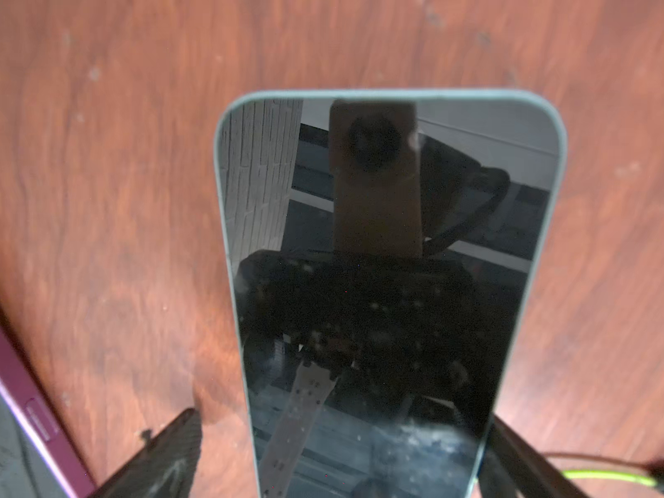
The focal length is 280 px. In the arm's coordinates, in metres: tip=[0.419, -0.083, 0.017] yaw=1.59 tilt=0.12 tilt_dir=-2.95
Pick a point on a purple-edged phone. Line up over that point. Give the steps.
Purple-edged phone: pixel (11, 455)
Spot straight below the gripper: (336, 413)
Error right in the picture ≈ -0.126 m
Error up in the picture ≈ -0.025 m
Picture right, in the arm's axes = (cos(yaw), sin(yaw)) = (cos(1.59), sin(1.59)) = (-0.019, 1.000)
Picture up, in the arm's axes = (-sin(yaw), cos(yaw)) = (-1.000, -0.019)
Move = error right · picture right + error up · picture up = -0.126 · (-0.019, 1.000) + (-0.025) · (-1.000, -0.019) = (0.027, -0.126) m
New position = tip + move = (0.419, -0.083) + (0.027, -0.126) = (0.446, -0.209) m
Distance to move = √(0.027² + (-0.126)²) = 0.129 m
Lined up before moving (within 0.02 m)? 0.129 ≥ 0.02, so no
